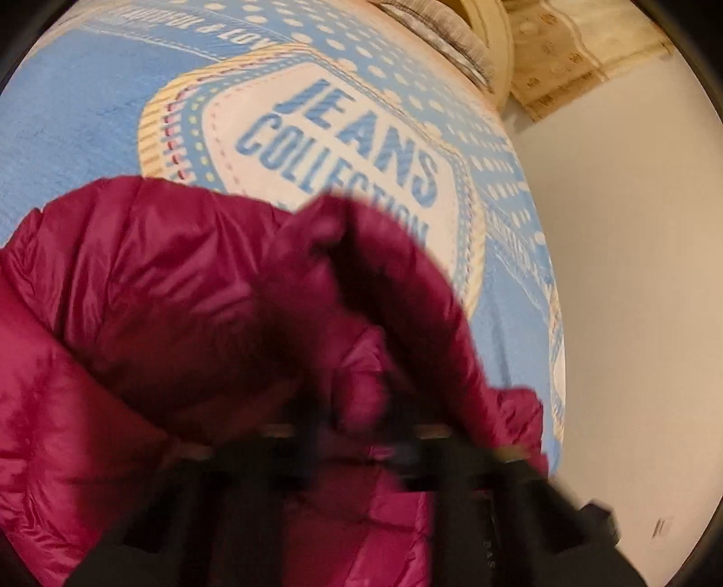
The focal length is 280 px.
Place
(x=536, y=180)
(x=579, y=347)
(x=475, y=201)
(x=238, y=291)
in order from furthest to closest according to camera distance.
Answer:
1. (x=536, y=180)
2. (x=579, y=347)
3. (x=475, y=201)
4. (x=238, y=291)

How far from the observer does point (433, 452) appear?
0.219ft

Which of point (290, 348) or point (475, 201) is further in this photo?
point (475, 201)

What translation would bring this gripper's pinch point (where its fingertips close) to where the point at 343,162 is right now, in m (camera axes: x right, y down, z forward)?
(-0.008, -0.146, 0.060)

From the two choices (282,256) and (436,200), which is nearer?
(282,256)

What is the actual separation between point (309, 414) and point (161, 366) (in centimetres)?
5.7

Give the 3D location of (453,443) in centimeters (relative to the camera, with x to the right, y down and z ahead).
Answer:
(2.9, 3.9, 6.9)

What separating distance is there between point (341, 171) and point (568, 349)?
54.97 inches

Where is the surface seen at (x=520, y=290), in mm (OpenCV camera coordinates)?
(227, -23, 328)

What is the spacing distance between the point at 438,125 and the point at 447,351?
0.362 metres

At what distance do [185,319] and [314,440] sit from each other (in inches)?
2.58

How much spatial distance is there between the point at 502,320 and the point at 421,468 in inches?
10.08

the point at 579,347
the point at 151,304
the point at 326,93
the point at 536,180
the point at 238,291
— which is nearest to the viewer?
the point at 151,304

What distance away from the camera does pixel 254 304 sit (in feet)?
0.360

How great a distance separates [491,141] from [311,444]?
67.5 cm

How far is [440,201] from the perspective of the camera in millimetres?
256

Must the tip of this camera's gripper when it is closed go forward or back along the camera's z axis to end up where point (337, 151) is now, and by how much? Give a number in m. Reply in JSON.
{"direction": "forward", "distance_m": 0.059}

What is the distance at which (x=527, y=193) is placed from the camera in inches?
20.57

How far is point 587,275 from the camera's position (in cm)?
103.5

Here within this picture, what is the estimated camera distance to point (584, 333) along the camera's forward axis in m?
0.990

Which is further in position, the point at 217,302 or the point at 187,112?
the point at 187,112

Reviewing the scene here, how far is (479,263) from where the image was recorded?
268 mm

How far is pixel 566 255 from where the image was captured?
116.6 cm

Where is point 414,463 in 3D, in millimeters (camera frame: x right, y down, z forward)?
(17, 43, 67)

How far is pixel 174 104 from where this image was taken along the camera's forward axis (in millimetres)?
118

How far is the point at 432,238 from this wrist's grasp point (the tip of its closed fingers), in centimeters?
15.4

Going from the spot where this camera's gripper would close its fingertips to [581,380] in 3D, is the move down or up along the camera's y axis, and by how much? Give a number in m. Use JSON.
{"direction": "down", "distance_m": 0.310}
